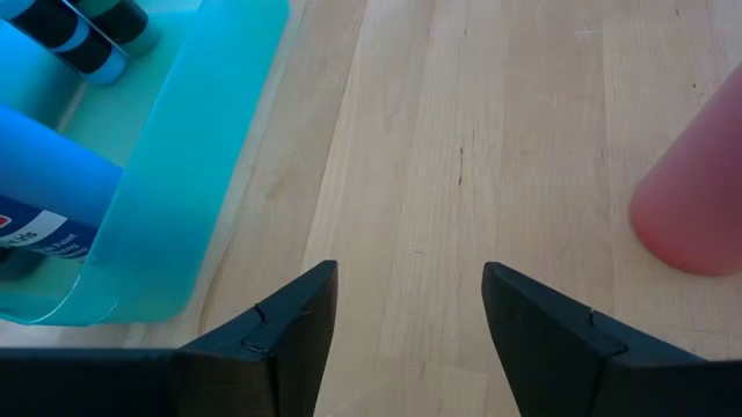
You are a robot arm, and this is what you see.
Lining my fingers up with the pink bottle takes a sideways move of 94 mm right.
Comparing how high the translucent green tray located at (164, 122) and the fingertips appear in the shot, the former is higher.
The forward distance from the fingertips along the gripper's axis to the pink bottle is 21 mm.
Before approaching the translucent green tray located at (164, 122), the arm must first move 105 mm left and 36 mm up.
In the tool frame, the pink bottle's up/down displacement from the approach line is 16 mm up.
